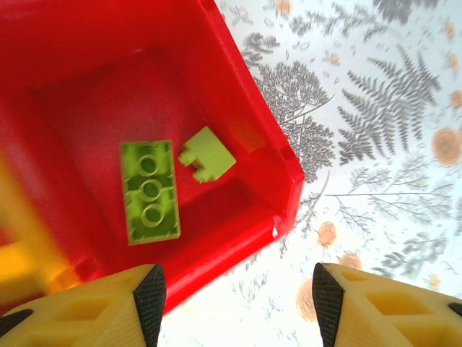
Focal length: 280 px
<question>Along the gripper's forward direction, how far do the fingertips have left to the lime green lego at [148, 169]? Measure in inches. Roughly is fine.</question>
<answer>Counting only the direction the gripper points, the lime green lego at [148, 169] is ahead of the jaw tips by 4in.</answer>
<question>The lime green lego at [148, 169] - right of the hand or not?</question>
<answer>nope</answer>
